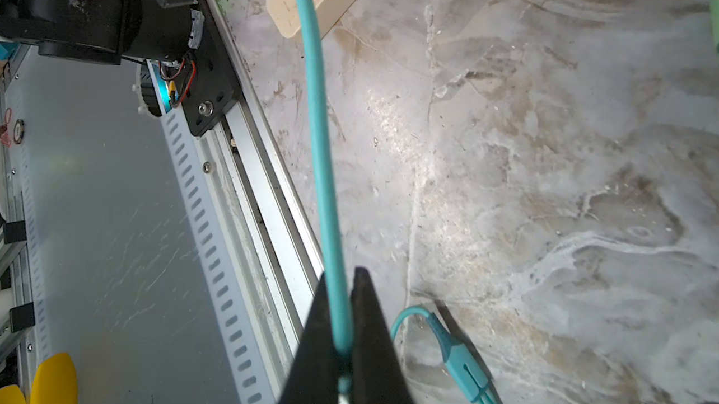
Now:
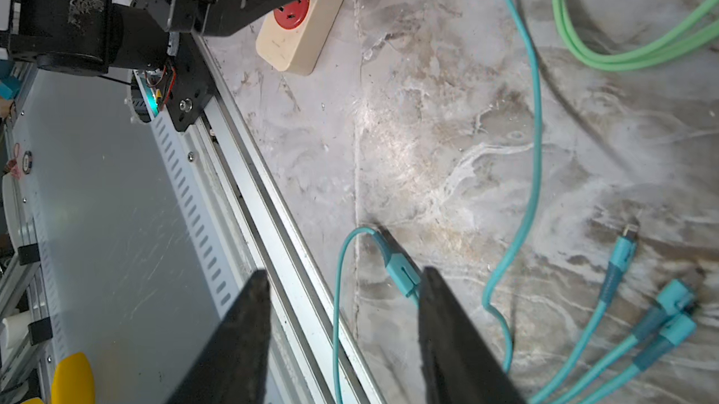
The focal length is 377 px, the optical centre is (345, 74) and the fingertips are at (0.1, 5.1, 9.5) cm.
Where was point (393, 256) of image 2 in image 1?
[454, 348]
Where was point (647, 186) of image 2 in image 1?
out of view
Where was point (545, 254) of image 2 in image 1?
[667, 390]
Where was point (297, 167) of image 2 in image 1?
[336, 206]
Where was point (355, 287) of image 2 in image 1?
[401, 364]
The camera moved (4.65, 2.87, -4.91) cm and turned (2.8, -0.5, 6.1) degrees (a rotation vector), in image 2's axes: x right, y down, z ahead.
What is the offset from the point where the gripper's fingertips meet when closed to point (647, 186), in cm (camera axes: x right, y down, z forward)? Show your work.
In image 1: out of view, so can't triangulate
Depth ≈ 18.5 cm
Right of the camera ≈ 14.9 cm
Down from the camera ≈ 5.2 cm
Offset = (right, down, depth) - fingertips = (14.9, 5.2, 18.5) - (0.1, 5.1, 9.5) = (14.8, 0.1, 9.0) cm
Between the fingers? no
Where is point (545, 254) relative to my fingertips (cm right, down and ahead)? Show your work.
In image 1: (667, 390)
Lens distortion: small
Without the rotation = (667, 390) rotated by (-2.8, 0.5, -6.1) degrees = (721, 387)
Shift in x = 721 - 545 = 176 px
Pixels from centre = 721 - 345 = 376 px
Depth = (focal length × move right - pixels from centre × move ahead) / shift = (377 × 4.65 - 376 × (-4.91)) / 176 = (1753.05 - (-1846.16)) / 176 = 3599.21 / 176 = 20.5 cm
Right of the camera ≈ 10.9 cm
Down from the camera ≈ 9.2 cm
Offset = (right, down, depth) - fingertips = (10.9, 9.2, 20.5) - (0.1, 5.1, 9.5) = (10.8, 4.1, 11.0) cm
Between the fingers? no
